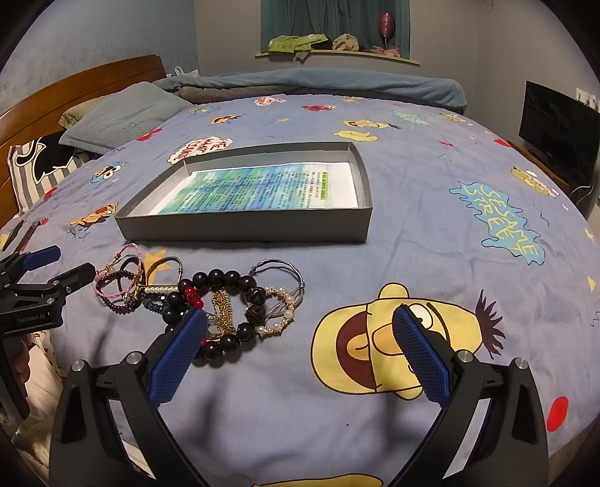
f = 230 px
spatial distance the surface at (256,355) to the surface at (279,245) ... 98 millimetres
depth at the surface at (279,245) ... 206 millimetres
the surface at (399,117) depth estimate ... 617 millimetres
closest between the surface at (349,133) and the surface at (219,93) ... The surface at (349,133)
